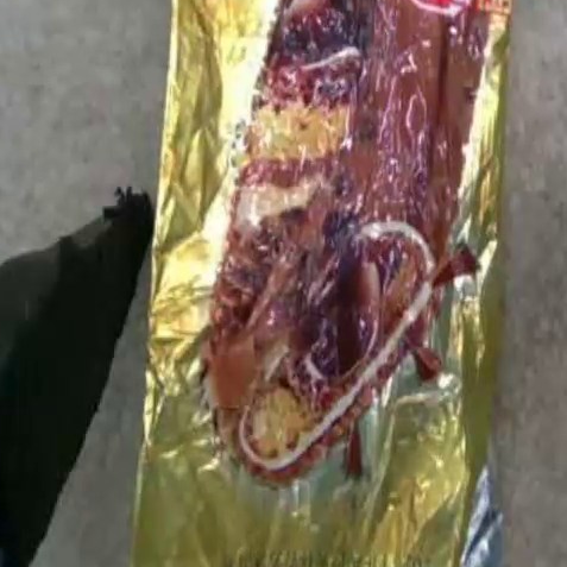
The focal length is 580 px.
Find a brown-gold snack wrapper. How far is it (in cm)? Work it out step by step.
Pixel: (325, 314)
Opposite edges: (159, 185), (500, 196)
Size in pixels = √((500 - 159)² + (196 - 185)²) = 341 px
True size ≈ 6.8 cm
Depth = focal length · true size / size in pixels = 580 · 6.8 / 341 = 11.6 cm
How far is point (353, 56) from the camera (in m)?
0.12
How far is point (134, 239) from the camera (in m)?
0.12
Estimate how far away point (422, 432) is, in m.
0.11
